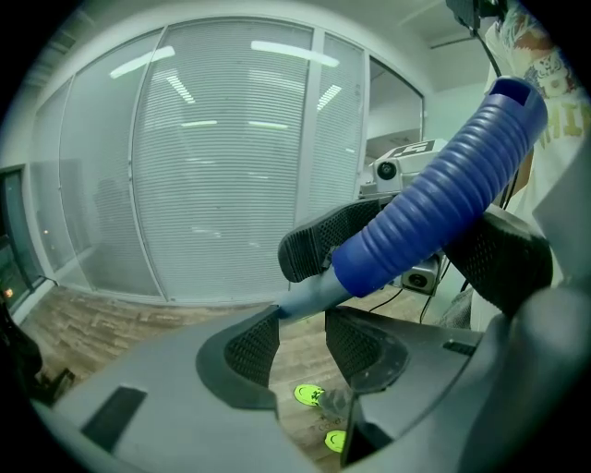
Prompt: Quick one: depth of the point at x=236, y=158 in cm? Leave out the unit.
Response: 79.4

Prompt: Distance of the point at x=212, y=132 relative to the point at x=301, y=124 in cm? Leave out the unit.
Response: 59.0

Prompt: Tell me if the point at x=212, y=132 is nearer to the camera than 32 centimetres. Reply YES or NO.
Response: NO

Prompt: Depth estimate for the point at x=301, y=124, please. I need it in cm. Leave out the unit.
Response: 81.4

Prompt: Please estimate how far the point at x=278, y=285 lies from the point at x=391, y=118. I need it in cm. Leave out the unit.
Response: 338.7

